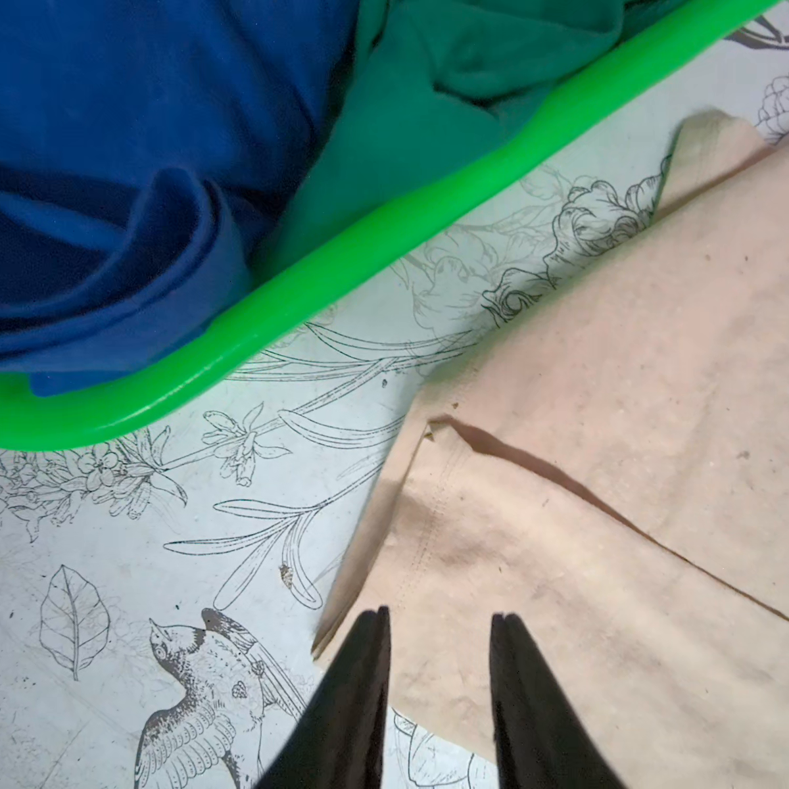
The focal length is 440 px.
What distance lies between the royal blue t-shirt at (35,171) and the tips of the gripper?
Answer:
0.152 meters.
Which direction, left or right, aligns the end effector with the bright green basket at (240,327)?
Answer:
Left.
Work out whether, in its camera frame, the gripper shifts up or down to point straight at the bright green basket at (240,327).
Answer:
Up.
Exercise: find the lateral displacement from the fingertips to the dark green t-shirt at (446,68).
Answer:
Right 0.001 meters.
What forward advance puts the fingertips level with the dark green t-shirt at (446,68)?
Answer:
0.085 meters.
Tell me how much farther the gripper must advance to line up with the bright green basket at (240,327).
Answer:
0.063 meters.
